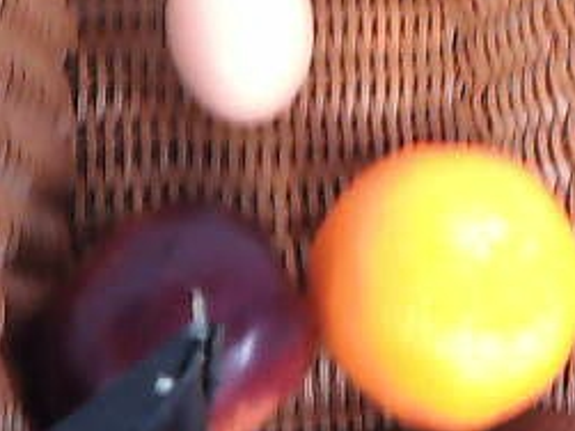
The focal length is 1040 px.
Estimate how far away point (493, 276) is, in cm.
27.1
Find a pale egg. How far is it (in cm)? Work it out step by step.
Position in the image: (239, 21)
Endpoints: (166, 26), (312, 26)
Apparent size = 312 − 166 = 146 px
Physical size ≈ 4.3 cm
Depth = focal length × physical size ÷ apparent size = 1040 × 4.3 ÷ 146 = 30.6 cm
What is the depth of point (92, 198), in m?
0.307
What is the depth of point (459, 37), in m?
0.366
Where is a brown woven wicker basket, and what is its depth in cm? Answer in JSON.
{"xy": [569, 81], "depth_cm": 32.9}
